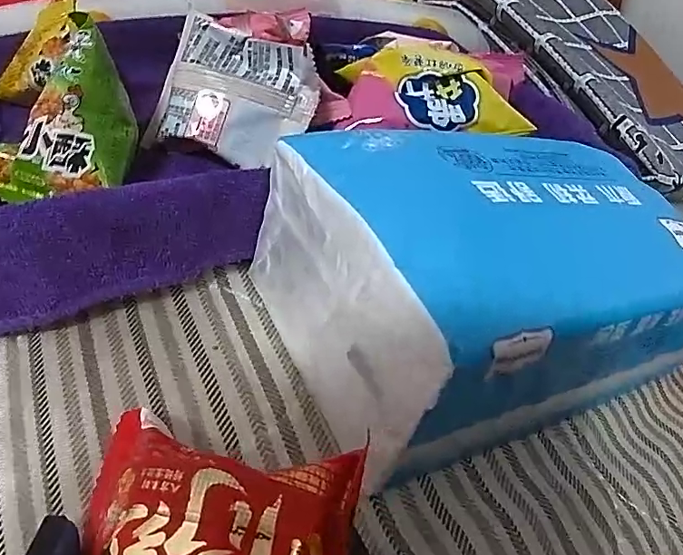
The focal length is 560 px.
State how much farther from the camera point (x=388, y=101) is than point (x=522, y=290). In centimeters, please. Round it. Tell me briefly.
Around 13 cm, I think.
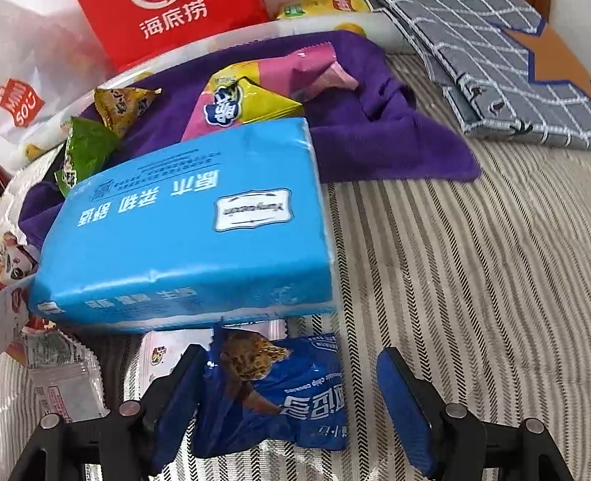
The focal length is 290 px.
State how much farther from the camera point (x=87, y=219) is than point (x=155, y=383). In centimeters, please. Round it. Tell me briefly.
Around 4 cm, I think.
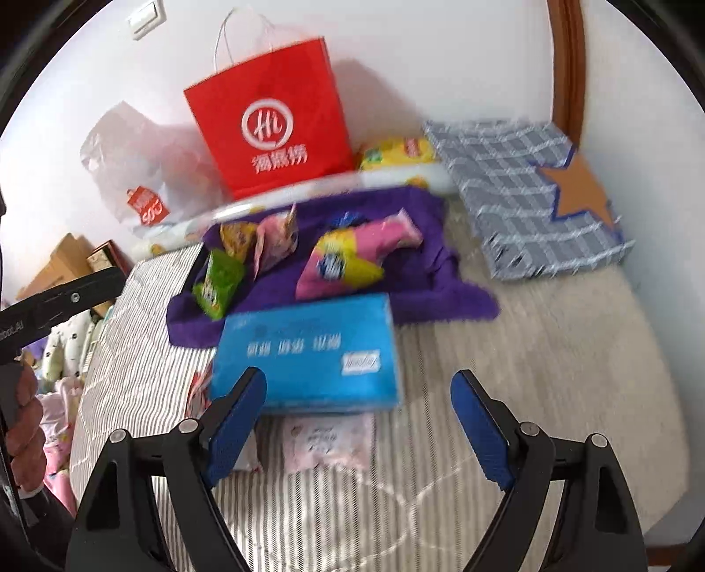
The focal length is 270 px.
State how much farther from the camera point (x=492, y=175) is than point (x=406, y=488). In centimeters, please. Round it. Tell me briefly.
Around 15 cm, I think.
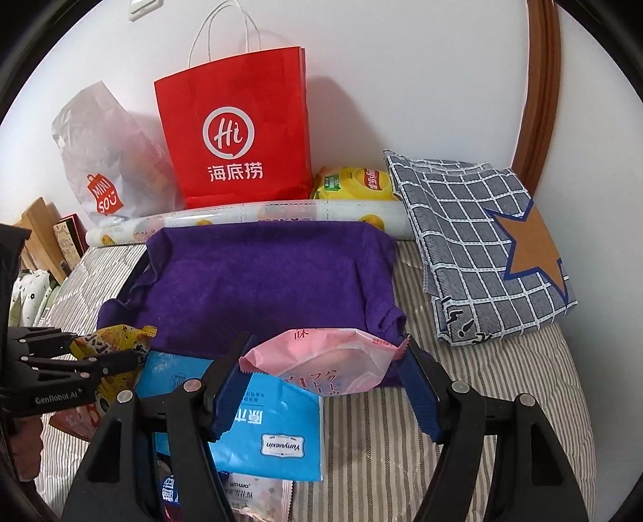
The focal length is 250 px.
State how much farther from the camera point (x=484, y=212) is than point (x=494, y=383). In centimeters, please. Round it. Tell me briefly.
Around 12 cm, I think.
